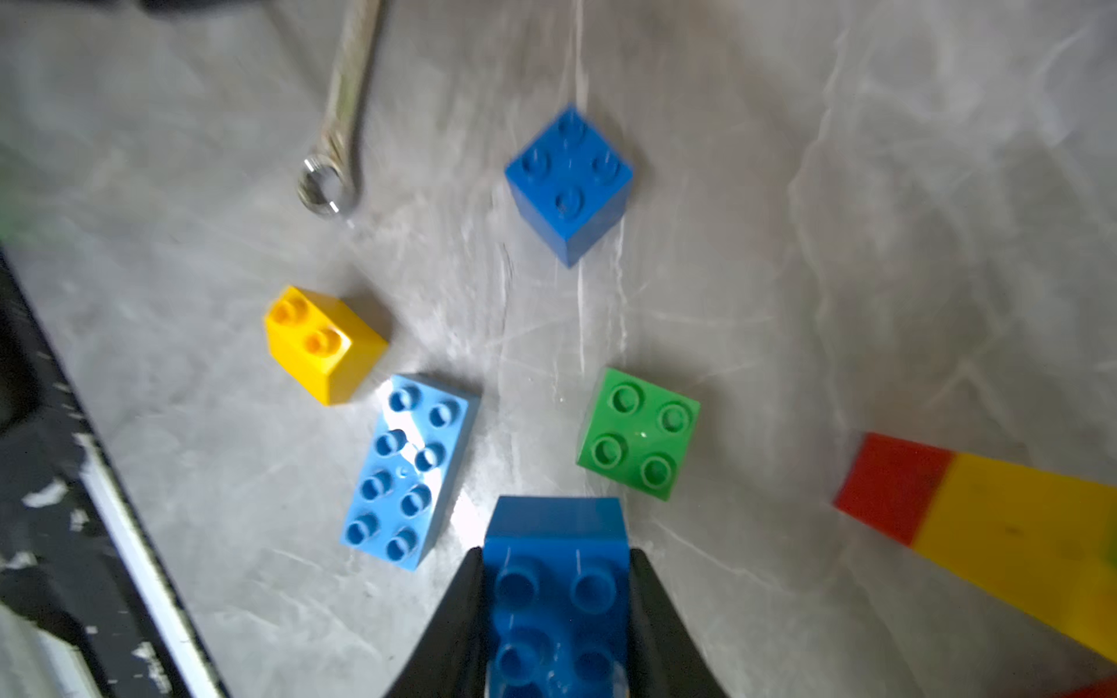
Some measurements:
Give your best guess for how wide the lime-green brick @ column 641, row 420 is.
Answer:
approx. 32 mm
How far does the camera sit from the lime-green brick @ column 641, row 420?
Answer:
approx. 125 mm
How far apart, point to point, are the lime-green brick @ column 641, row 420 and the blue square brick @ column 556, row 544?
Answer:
approx. 53 mm
